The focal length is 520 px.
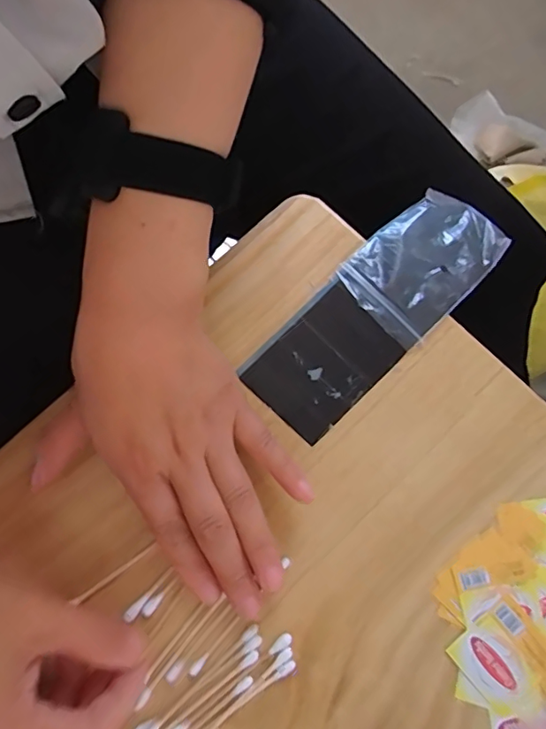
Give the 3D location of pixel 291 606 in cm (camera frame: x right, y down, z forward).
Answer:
(0.9, 12.3, 26.4)

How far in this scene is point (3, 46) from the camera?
0.543 ft

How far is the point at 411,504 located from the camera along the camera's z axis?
0.900ft

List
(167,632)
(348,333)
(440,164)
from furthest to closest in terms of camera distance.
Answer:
(440,164)
(348,333)
(167,632)

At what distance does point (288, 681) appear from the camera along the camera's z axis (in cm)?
25.5

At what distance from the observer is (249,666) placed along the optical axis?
254 millimetres

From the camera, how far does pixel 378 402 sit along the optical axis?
28.9 centimetres

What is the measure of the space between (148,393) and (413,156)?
0.914 feet

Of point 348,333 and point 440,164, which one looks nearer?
point 348,333

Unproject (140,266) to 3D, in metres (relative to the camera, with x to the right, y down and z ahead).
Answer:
(-0.057, -0.042, 0.221)

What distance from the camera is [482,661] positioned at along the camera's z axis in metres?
0.257

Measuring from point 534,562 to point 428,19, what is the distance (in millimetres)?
1214

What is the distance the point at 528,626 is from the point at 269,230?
0.836ft

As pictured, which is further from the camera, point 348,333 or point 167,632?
point 348,333

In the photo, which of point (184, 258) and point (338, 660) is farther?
point (338, 660)

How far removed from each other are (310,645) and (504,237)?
0.854 feet

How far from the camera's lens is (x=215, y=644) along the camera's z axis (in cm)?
25.5

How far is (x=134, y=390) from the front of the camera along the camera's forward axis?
235 millimetres

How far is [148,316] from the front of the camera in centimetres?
22.8

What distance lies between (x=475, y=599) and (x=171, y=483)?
0.164 meters

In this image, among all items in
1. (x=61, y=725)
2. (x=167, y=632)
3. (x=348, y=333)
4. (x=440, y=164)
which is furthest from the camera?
(x=440, y=164)

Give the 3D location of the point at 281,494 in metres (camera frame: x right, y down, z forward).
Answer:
(0.004, 0.068, 0.269)

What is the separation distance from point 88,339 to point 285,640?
17.5 cm
